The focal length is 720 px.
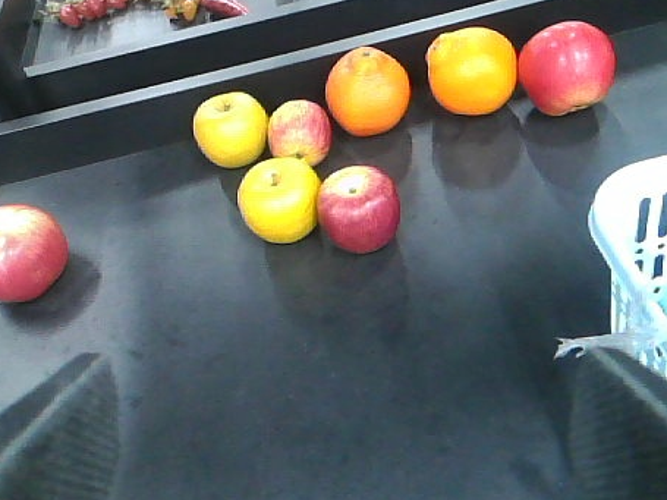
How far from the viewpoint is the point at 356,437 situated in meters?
0.558

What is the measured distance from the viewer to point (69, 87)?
88.8 centimetres

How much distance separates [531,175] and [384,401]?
278 millimetres

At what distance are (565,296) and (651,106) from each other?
0.869ft

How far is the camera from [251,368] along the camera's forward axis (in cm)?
61.7

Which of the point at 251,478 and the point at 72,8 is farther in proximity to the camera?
the point at 72,8

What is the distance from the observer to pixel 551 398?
0.550 meters

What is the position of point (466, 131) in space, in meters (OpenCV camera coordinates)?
(0.142, -0.127, 0.766)

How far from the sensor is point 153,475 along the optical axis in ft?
1.869

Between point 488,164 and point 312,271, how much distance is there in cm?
21.2

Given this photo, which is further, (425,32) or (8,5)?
(8,5)

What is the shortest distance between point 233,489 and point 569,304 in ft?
0.999

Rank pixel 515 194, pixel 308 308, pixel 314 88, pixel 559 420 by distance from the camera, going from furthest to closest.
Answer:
pixel 314 88, pixel 515 194, pixel 308 308, pixel 559 420

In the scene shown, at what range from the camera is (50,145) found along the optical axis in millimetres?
825

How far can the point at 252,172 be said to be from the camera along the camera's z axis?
68.9 cm

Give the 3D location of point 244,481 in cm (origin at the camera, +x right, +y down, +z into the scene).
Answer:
(-6.6, 17.2, 55.2)

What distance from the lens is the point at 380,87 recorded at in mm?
737

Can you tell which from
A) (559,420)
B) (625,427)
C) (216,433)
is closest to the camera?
(625,427)

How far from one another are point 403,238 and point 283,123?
0.176 meters

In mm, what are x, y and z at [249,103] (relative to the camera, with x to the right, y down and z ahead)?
(-89, -155, 764)

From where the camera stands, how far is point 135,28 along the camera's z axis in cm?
104.1

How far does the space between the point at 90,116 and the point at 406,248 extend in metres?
0.391
